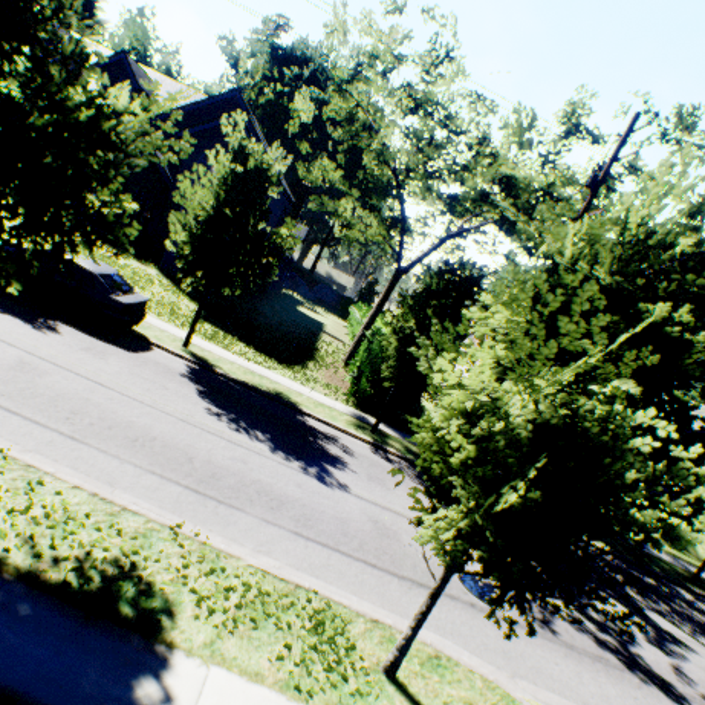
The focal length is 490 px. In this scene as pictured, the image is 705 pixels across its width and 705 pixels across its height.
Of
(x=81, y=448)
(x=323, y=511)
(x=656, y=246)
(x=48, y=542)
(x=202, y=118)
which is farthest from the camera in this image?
(x=202, y=118)

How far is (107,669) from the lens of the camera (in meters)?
4.14

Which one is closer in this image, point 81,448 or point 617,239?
point 617,239

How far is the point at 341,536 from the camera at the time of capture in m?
8.94

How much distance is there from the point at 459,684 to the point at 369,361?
14.1 m

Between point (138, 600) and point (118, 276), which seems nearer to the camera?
point (138, 600)

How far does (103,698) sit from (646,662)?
10443mm

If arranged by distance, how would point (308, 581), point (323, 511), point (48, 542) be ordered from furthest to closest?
1. point (323, 511)
2. point (308, 581)
3. point (48, 542)

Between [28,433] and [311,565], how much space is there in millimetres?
4985

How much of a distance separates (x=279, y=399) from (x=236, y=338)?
267 inches

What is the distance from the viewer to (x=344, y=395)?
21.1 m

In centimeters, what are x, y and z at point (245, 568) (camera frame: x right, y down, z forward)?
(-149, 299, 644)

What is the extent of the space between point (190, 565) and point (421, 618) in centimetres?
295

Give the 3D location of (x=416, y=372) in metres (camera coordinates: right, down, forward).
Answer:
(1.89, 0.65, 15.04)

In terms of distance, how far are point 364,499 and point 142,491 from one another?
5.39 m

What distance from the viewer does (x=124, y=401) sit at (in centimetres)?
1011

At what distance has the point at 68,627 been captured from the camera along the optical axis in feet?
14.2

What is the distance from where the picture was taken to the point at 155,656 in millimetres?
4496

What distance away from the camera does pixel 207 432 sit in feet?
34.8

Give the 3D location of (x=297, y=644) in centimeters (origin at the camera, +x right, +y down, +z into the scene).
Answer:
(-67, 352, 559)

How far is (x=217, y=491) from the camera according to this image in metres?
8.36

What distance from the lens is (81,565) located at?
202 inches

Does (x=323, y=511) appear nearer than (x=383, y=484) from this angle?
Yes
